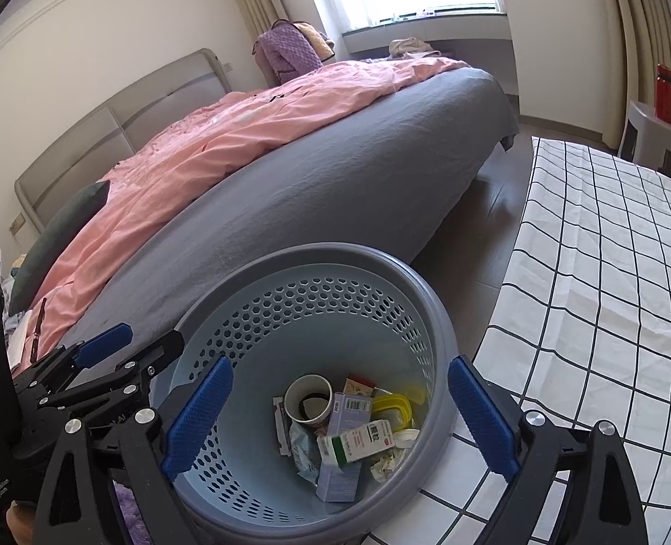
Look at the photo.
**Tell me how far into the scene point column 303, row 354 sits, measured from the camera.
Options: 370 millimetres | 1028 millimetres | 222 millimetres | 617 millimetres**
370 millimetres

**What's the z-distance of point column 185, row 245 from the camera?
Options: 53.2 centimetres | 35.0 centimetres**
35.0 centimetres

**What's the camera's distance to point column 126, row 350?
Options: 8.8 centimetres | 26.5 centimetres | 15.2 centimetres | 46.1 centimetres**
26.5 centimetres

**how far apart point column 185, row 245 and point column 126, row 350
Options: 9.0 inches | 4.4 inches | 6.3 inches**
6.3 inches

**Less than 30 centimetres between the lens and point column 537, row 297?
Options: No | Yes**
Yes

